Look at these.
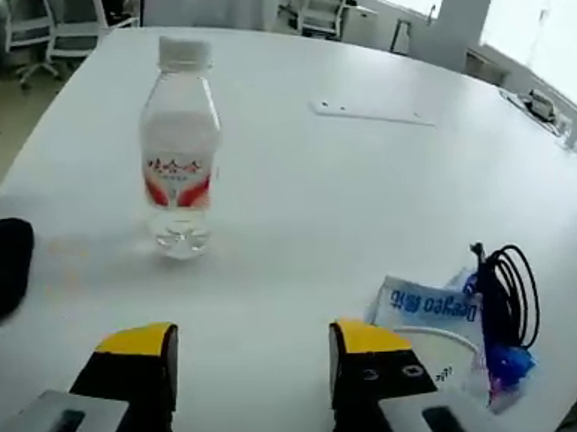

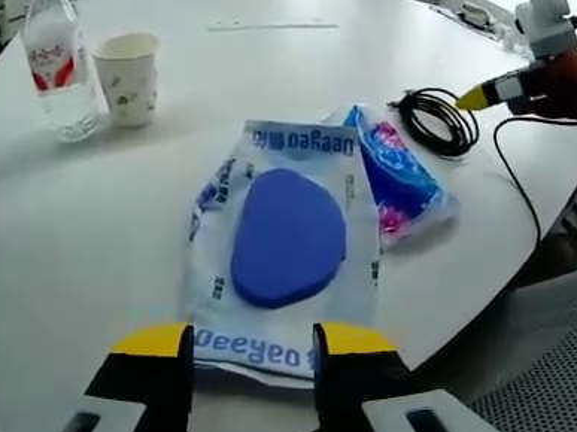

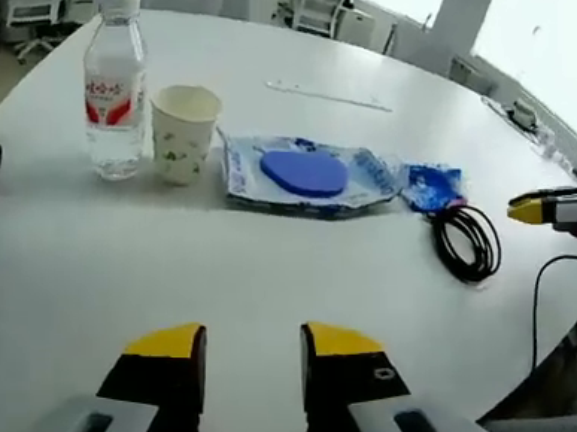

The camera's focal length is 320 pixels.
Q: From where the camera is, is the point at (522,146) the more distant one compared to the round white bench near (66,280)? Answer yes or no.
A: Yes.
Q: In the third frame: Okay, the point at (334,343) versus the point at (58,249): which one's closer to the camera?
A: The point at (334,343).
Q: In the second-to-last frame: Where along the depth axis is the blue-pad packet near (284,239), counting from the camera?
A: 207mm.
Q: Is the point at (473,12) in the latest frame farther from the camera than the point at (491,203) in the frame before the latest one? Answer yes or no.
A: Yes.
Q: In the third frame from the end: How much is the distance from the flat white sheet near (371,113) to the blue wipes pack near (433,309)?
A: 412mm.
